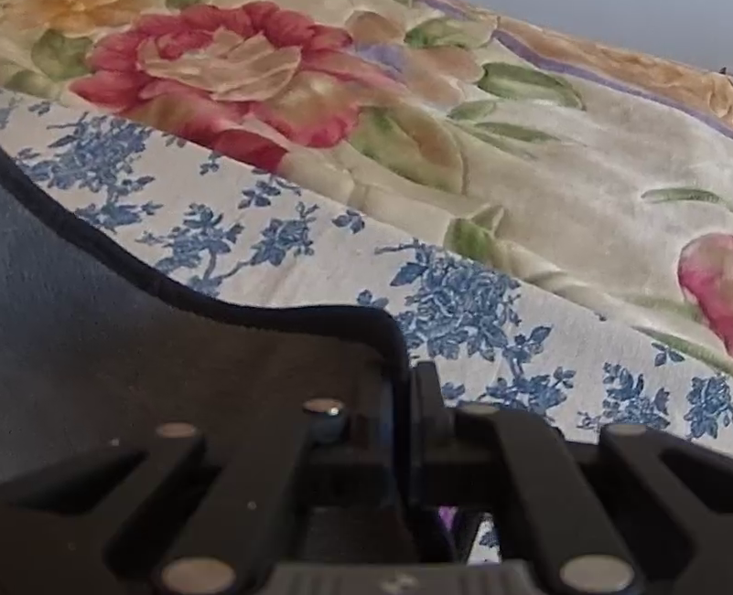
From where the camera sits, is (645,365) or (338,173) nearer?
(645,365)

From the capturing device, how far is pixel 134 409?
19.4 centimetres

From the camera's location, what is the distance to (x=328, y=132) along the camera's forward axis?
18.57 inches

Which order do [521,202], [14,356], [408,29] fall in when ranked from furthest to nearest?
[408,29] > [521,202] > [14,356]

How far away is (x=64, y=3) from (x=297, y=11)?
0.786 feet

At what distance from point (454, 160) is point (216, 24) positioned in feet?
0.927

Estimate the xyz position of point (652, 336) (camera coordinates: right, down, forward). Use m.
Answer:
(0.150, 0.023, 0.336)

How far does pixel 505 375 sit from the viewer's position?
11.60 inches

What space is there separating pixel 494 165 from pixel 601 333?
193 mm

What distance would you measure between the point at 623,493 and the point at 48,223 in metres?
0.202

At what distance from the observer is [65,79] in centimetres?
47.2

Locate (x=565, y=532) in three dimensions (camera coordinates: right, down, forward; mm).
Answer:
(20, 24, 64)

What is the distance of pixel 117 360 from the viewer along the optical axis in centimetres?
20.0

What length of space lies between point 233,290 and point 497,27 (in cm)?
47.2

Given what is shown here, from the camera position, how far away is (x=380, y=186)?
0.410m

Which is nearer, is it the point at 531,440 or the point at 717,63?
the point at 531,440

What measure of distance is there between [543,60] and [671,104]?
0.131 metres

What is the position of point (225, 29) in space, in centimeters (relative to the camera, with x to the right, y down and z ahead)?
(-13.2, -24.2, 57.7)

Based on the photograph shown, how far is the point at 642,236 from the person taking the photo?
0.421 metres

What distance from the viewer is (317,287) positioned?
1.032 ft

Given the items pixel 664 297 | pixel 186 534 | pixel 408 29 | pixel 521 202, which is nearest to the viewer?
pixel 186 534

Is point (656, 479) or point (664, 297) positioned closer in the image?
point (656, 479)

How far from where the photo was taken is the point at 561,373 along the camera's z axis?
0.984 ft
